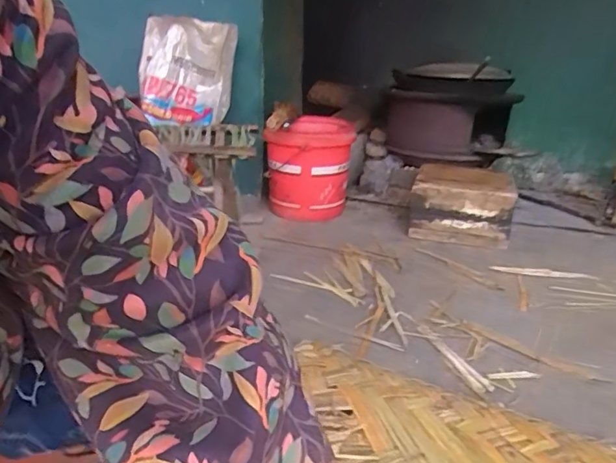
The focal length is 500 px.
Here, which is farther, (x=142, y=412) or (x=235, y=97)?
(x=235, y=97)

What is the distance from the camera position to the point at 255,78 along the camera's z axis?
162.4 centimetres

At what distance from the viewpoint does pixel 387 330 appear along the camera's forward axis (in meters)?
0.928

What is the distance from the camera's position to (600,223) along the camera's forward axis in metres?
1.564

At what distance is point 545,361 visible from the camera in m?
0.831

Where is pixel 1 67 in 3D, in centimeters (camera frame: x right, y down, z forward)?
(-11.9, -6.4, 19.4)

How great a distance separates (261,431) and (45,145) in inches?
6.42

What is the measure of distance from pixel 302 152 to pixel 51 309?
1.199 meters

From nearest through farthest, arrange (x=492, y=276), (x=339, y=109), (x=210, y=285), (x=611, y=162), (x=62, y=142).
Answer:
1. (x=62, y=142)
2. (x=210, y=285)
3. (x=492, y=276)
4. (x=611, y=162)
5. (x=339, y=109)

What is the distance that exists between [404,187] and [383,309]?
0.795 m

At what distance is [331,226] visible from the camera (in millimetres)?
1566

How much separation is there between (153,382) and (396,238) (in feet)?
4.033

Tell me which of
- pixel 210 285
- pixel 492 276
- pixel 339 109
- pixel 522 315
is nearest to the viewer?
pixel 210 285

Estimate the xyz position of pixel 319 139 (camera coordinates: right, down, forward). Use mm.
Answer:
(33, -270, 1469)

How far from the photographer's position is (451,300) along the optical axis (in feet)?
3.346

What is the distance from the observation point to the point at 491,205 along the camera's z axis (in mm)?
1323

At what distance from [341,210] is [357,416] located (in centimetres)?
104.3

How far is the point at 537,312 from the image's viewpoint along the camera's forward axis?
1.008 m

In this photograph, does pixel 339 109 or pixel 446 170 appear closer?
pixel 446 170

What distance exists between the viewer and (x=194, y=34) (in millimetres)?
1470

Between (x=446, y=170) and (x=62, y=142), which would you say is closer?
(x=62, y=142)

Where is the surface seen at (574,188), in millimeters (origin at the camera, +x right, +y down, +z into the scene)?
(1075, -175, 2026)

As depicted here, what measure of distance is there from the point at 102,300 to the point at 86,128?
0.078 metres
